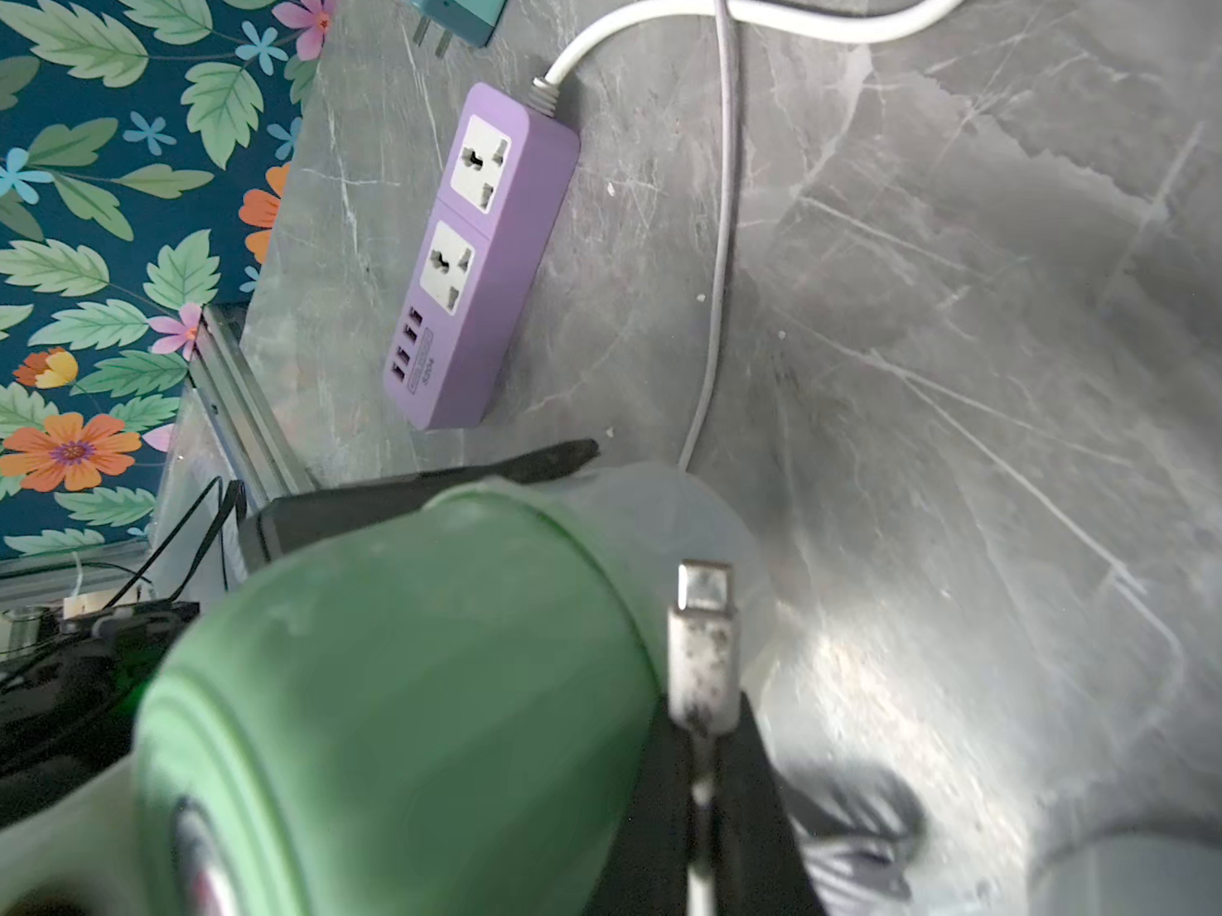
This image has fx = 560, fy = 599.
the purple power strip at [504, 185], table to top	3.1cm.
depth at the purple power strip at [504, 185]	25.0cm.
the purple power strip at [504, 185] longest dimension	15.2cm.
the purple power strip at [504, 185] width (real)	5.8cm.
